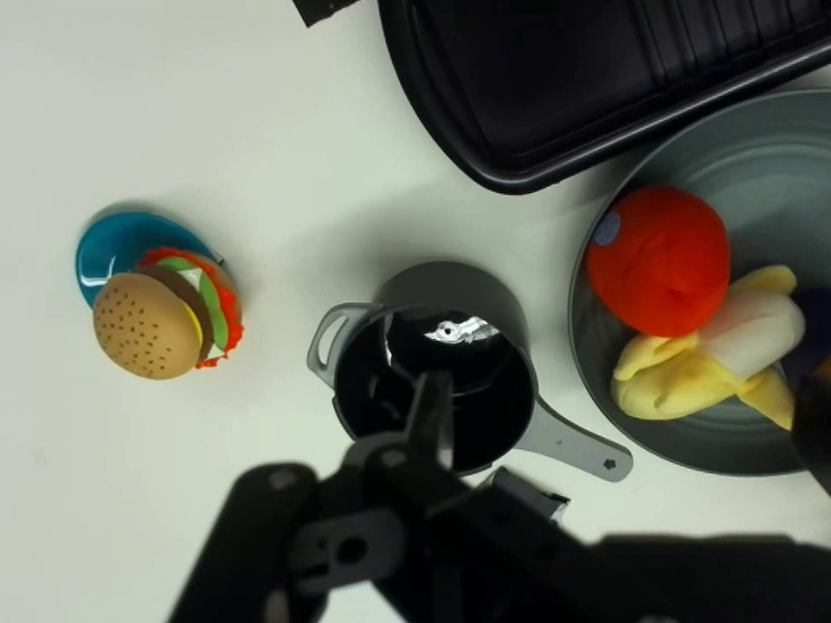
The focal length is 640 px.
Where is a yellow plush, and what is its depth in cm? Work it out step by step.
Position in the image: (678, 373)
Endpoints: (635, 337), (791, 348)
Size in pixels = sqrt((791 - 635)**2 + (348 - 337)**2) = 156 px
Real size ~ 8.4 cm
Distance from the camera = focal length * real size / size in pixels = 640 * 8.4 / 156 = 34.5 cm
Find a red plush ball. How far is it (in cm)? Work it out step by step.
Position in the image: (658, 249)
Endpoints: (602, 220), (722, 301)
Size in pixels = sqrt((722 - 602)**2 + (301 - 220)**2) = 145 px
Real size ~ 7.6 cm
Distance from the camera = focal length * real size / size in pixels = 640 * 7.6 / 145 = 33.5 cm
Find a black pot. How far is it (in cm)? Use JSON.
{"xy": [389, 349], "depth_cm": 43.0}
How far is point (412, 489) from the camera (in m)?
0.106
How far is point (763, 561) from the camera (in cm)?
9.2
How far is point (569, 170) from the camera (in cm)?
35.2
